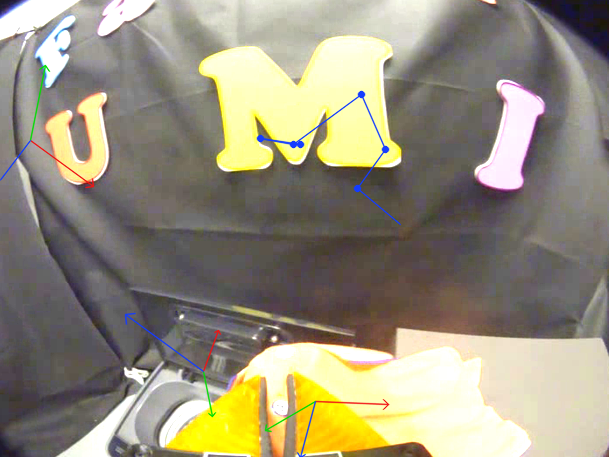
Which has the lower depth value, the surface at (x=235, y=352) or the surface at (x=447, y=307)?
the surface at (x=235, y=352)

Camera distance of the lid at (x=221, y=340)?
0.361 m

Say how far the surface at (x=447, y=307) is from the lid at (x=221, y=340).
0.575 m

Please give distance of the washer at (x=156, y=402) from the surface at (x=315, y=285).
0.489 m

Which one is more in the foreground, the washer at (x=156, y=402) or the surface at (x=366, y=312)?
the washer at (x=156, y=402)

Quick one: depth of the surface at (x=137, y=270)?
0.762 m

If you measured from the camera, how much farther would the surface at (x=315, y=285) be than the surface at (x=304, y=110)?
0.189 m

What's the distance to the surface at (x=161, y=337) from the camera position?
0.406 m

